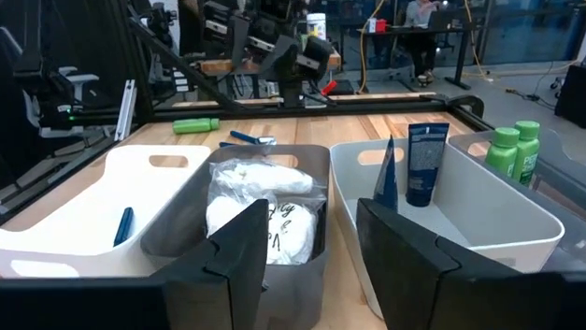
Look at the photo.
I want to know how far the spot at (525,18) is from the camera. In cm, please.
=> I'd say 422.3 centimeters.
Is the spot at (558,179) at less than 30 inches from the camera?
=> Yes.
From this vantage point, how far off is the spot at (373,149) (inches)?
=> I'd say 14.6 inches.
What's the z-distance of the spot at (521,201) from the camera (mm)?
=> The camera is 246 millimeters from the spot at (521,201).
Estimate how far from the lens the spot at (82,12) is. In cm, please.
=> Approximately 238.6 centimeters.
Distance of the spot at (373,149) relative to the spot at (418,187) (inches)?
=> Approximately 2.7 inches.
